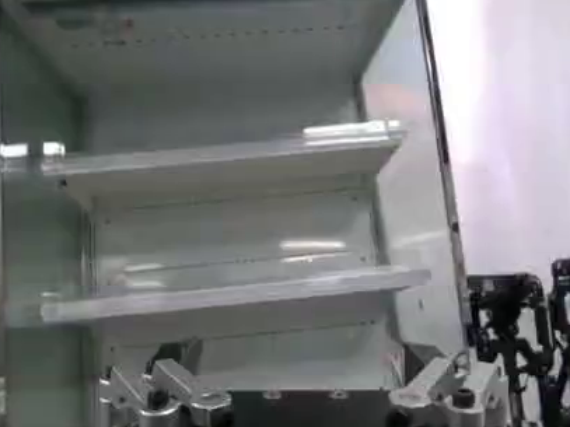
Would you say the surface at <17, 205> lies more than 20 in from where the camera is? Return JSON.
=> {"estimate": true}
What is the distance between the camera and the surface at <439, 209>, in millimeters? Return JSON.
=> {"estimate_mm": 1046}
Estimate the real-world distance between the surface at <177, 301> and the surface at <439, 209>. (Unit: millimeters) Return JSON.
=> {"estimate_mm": 622}
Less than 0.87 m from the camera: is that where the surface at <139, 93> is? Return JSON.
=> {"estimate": false}
